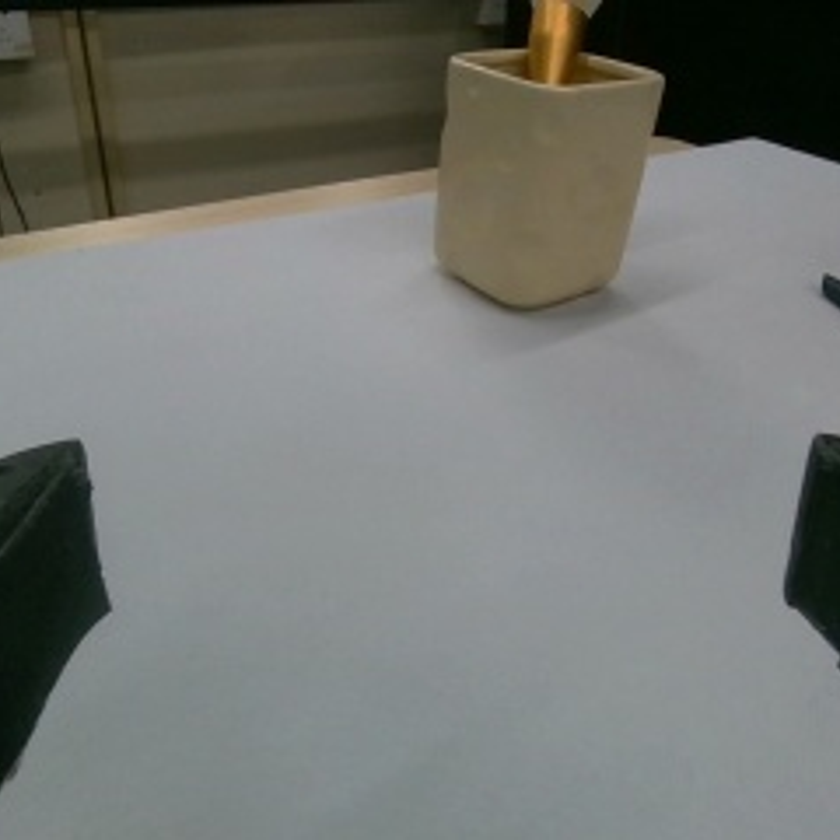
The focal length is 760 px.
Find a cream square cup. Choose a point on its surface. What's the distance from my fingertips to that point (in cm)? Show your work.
Where the fingertips would meet: pixel (433, 471), depth ≈ 11.4 cm
Cream square cup: pixel (544, 145), depth ≈ 33.0 cm
Ahead = object depth − fingertip depth = 33.0 − 11.4 = 21.6 cm
Right of the fingertips ≈ 6.7 cm
Down from the fingertips ≈ -12.7 cm
Total distance = √(ahead² + right² + down²) = √(21.6² + 6.7² + (-12.7)²) = 25.9 cm
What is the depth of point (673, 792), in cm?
18.1
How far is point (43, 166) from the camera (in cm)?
137.0
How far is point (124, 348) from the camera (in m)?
0.340
